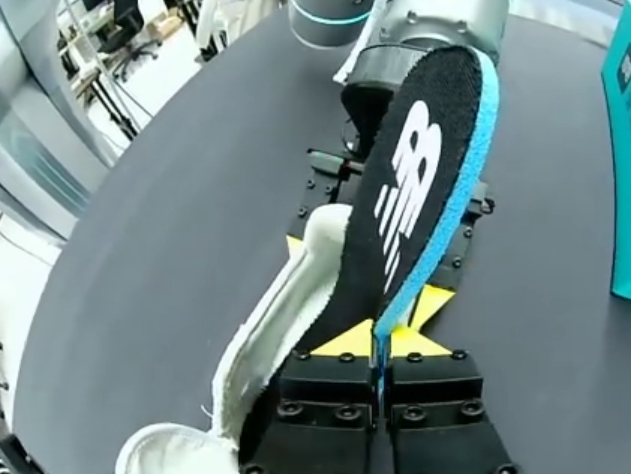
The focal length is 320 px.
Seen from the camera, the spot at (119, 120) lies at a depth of 119 centimetres.
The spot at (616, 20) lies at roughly 34 centimetres from the camera.
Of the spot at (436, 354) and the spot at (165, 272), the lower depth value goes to the spot at (436, 354).
